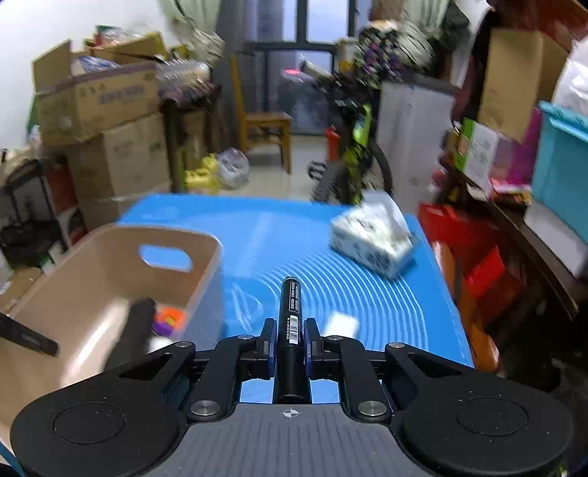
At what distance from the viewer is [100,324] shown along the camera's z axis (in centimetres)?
31.8

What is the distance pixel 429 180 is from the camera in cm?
137.6

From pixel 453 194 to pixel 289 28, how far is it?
8.486 ft

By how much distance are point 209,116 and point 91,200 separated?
1079 millimetres

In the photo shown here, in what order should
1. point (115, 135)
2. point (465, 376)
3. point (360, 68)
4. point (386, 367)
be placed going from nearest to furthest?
point (465, 376), point (386, 367), point (115, 135), point (360, 68)

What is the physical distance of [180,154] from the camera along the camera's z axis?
4.588 ft

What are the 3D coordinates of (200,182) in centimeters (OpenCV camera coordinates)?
(-51.9, -32.1, 150.7)

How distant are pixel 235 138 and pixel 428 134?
1.490m

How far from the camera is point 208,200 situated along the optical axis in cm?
65.9

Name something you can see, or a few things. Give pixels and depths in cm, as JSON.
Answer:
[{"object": "bin", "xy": [102, 298], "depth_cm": 33.2}, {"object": "white charger", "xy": [341, 322], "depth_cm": 33.1}, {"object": "chair", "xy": [262, 124], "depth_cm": 192.1}, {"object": "black marker", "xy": [290, 309], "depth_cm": 13.4}, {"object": "bicycle", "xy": [349, 154], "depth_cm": 102.7}, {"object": "tissue pack", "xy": [376, 237], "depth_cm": 44.1}]

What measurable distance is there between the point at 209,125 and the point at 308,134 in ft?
5.499

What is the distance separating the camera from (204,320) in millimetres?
254

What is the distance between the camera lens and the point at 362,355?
8.1 centimetres

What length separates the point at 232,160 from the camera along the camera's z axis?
183.8 centimetres

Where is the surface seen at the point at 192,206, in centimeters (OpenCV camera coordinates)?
(-23.7, -7.8, 63.6)

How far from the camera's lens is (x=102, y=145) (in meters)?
0.790

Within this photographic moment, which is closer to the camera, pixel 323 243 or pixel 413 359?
pixel 413 359
